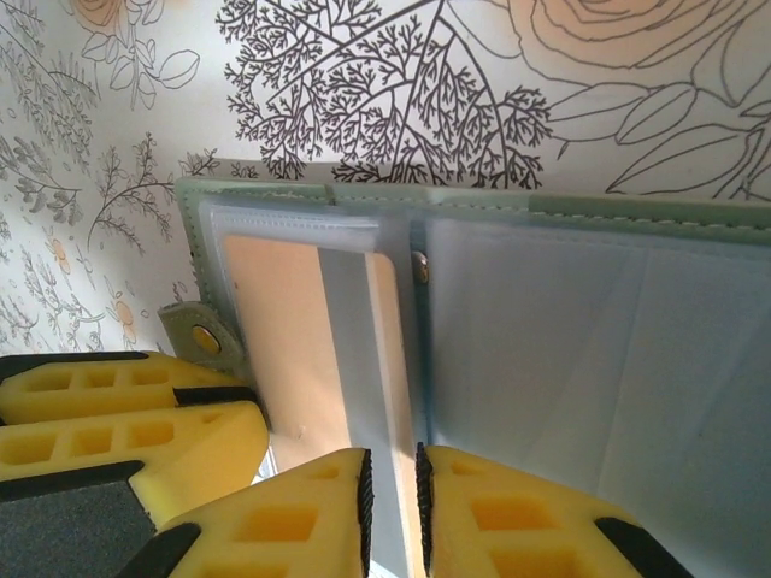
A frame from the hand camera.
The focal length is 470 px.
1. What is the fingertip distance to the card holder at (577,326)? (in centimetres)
I estimate 5 cm.
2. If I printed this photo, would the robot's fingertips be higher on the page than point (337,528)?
Yes.
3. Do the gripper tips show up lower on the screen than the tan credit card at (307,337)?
Yes.
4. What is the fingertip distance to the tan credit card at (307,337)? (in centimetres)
I estimate 3 cm.
